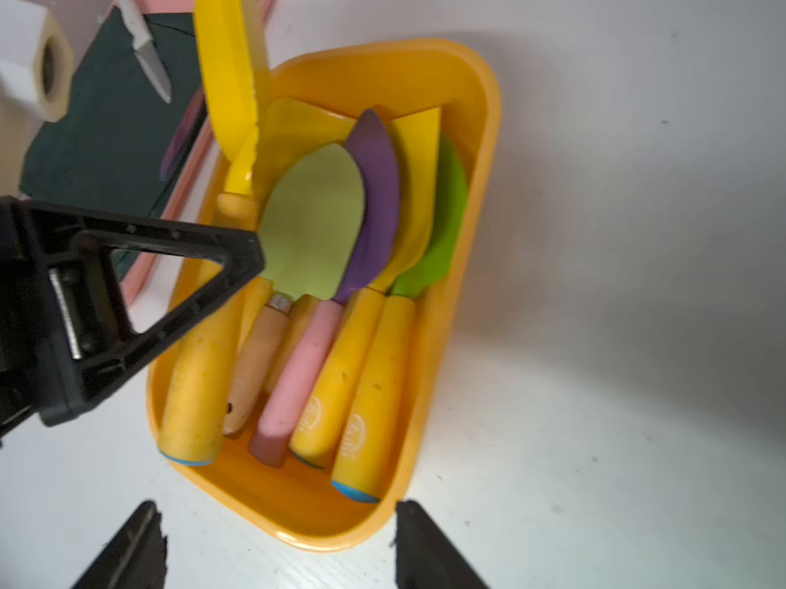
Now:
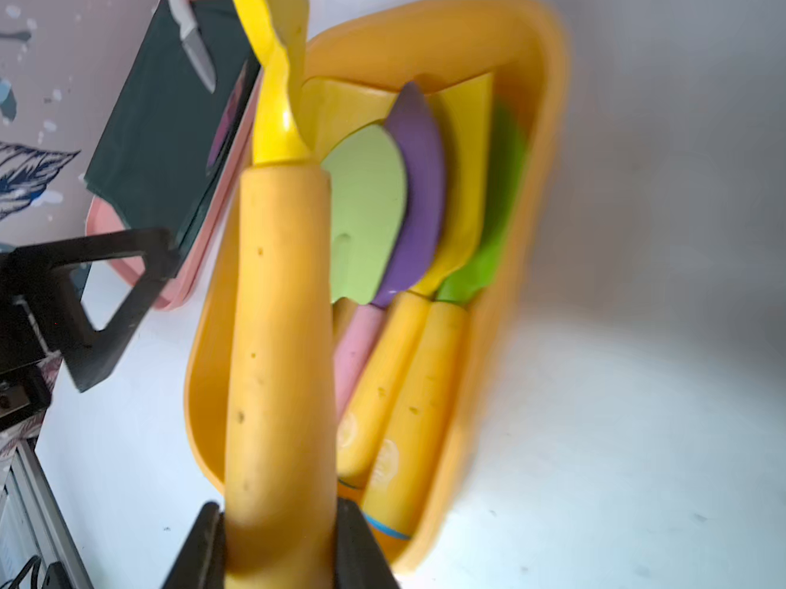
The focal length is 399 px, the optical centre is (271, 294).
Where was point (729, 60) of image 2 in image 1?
[596, 121]
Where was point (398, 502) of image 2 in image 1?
[368, 468]
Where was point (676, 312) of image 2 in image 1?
[571, 302]
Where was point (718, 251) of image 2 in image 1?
[596, 257]
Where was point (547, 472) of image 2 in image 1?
[483, 436]
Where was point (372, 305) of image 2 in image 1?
[333, 300]
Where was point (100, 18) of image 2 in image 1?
hidden
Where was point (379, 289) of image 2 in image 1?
[340, 287]
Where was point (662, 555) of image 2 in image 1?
[570, 492]
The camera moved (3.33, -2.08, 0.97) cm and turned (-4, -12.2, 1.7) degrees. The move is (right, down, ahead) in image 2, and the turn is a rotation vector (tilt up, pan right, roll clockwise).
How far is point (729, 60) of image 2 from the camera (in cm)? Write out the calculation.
Match in image 1: (596, 121)
Lens distortion: small, but non-square pixels can throw off triangulation
Depth: about 15.9 cm
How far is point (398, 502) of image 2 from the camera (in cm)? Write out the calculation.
Match in image 1: (368, 468)
Lens distortion: small, but non-square pixels can throw off triangulation
Depth: about 17.1 cm
